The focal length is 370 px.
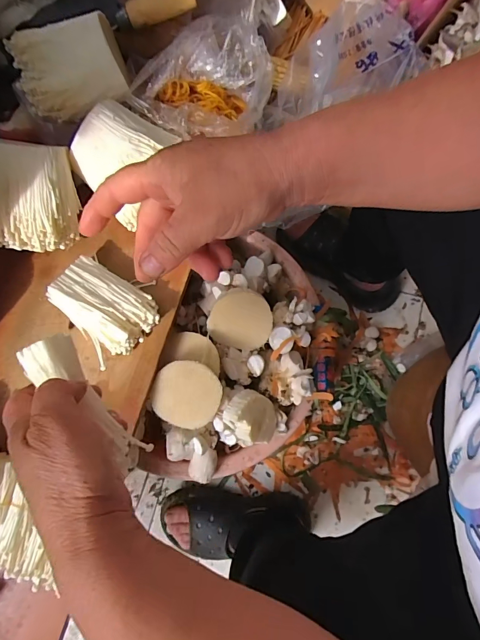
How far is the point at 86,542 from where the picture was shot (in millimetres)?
198

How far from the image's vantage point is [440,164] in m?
0.245

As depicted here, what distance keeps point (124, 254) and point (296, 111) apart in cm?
31.7

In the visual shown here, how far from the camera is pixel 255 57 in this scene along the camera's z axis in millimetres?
460

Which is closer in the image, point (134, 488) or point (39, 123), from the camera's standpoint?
point (39, 123)

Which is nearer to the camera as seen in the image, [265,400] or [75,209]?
[75,209]

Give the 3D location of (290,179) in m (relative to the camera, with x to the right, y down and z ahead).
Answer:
(0.031, -0.085, 0.227)

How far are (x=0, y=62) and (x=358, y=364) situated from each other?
69.7 centimetres

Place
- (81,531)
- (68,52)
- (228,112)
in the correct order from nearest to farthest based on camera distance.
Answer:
(81,531)
(68,52)
(228,112)

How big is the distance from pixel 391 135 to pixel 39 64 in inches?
15.59

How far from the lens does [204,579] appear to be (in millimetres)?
219

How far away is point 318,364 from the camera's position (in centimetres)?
55.2

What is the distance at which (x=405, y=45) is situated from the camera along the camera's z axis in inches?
18.09

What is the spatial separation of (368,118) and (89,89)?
0.344m

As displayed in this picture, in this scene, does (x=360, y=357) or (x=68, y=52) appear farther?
(x=360, y=357)

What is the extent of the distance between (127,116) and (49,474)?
0.366 m

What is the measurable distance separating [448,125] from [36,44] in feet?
1.399

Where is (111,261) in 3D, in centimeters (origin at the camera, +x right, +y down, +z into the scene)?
(-15.8, -7.2, 45.8)

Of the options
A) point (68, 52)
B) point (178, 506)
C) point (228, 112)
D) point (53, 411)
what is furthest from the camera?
point (178, 506)

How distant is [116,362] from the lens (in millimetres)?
450

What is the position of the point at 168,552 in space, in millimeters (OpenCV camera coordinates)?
(-42, 139, 224)

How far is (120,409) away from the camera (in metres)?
0.441

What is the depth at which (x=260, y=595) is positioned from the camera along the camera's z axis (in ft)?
0.739
